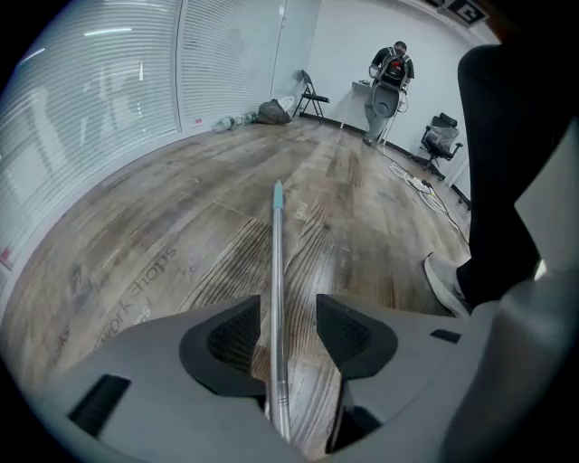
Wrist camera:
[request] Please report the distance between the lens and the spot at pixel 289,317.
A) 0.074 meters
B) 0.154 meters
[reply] B
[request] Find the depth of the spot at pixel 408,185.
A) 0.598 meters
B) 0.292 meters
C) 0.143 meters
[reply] A
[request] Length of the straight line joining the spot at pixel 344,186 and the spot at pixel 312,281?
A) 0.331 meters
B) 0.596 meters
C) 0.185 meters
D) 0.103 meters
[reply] A
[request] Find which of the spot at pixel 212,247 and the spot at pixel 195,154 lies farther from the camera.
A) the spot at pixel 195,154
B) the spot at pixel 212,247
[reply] A
